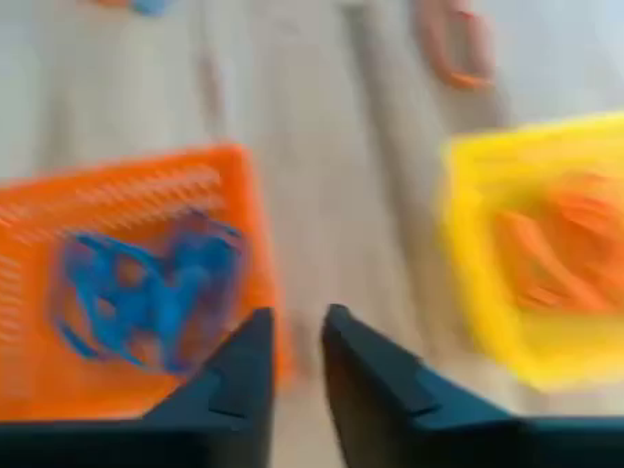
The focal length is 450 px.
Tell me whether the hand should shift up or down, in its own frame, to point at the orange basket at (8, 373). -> down
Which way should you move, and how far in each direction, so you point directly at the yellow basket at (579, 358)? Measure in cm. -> right: 12.1 cm and down: 5.1 cm
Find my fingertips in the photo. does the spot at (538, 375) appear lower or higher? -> lower
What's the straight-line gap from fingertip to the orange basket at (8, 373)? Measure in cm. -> 18.6 cm
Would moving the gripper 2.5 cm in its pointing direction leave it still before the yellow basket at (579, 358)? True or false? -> true
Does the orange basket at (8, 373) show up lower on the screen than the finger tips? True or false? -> true
